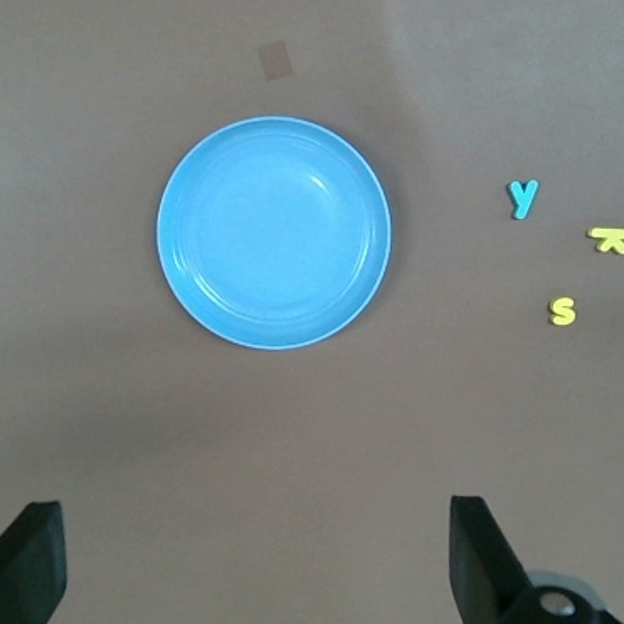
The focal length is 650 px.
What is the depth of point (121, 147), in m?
0.566
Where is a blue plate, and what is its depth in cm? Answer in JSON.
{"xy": [274, 211], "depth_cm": 56.8}
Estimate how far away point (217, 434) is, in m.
0.602
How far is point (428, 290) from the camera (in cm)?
58.2
